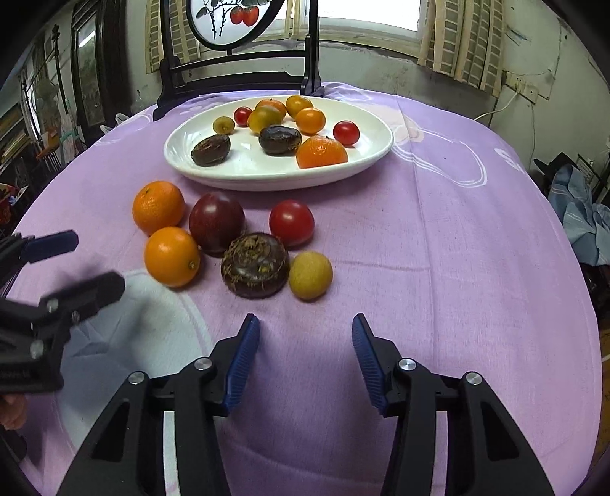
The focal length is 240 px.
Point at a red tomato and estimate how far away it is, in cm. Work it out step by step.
Location: (291, 219)
Endpoints: (275, 206), (308, 239)
Apparent span = sqrt((308 - 275)**2 + (239 - 206)**2) = 47 px
Physical span ~ 3.1 cm
Distance from the camera = focal length * physical span / apparent span = 240 * 3.1 / 47 = 15.8 cm
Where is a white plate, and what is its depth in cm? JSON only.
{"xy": [240, 164], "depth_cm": 21.6}
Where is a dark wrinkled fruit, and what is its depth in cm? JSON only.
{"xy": [212, 150], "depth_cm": 20.0}
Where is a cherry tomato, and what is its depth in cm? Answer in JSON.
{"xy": [346, 131], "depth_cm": 22.9}
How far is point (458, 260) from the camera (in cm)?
15.4
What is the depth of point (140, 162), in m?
0.243
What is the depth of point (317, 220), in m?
0.177
